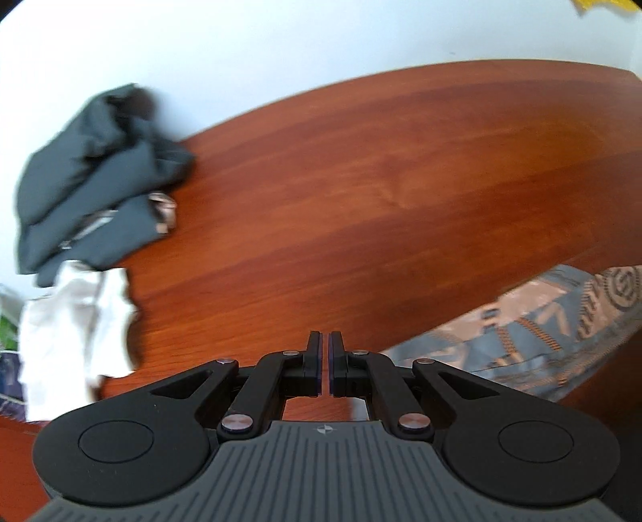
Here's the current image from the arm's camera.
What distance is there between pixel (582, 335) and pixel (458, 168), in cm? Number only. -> 27
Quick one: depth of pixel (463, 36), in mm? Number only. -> 449
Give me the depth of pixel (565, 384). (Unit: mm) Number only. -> 220
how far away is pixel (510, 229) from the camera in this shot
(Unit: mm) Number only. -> 314
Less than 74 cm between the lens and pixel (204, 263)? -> yes
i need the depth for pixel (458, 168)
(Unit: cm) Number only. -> 37
